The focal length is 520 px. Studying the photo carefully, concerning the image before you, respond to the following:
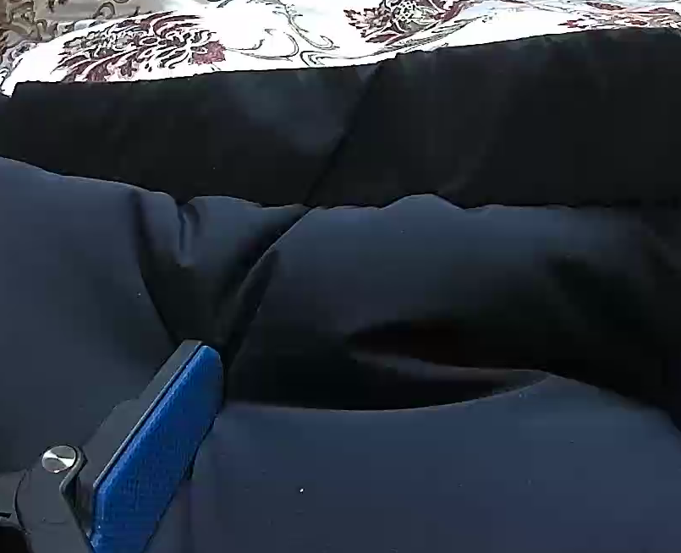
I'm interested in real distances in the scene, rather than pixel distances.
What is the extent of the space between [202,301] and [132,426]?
0.044 meters

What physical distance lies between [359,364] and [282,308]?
0.067 feet

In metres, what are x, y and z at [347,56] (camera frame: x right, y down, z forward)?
(0.001, -0.189, 0.421)

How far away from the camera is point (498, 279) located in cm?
10.0

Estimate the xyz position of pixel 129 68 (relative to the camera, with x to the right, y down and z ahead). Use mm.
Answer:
(-170, -151, 355)

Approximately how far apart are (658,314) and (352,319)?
6.5 centimetres

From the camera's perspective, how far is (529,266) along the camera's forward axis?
9.9cm

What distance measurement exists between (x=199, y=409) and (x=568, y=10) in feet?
1.417

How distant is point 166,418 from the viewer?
0.309 ft

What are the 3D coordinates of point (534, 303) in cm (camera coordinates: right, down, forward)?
(3.9, 0.6, 9.9)

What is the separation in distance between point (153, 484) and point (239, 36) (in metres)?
0.404

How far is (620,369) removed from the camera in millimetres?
102

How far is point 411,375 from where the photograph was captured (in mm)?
103

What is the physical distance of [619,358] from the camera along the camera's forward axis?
101 millimetres

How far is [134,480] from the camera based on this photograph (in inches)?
3.13

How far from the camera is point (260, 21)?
0.442m

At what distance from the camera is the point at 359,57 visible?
42.1 cm
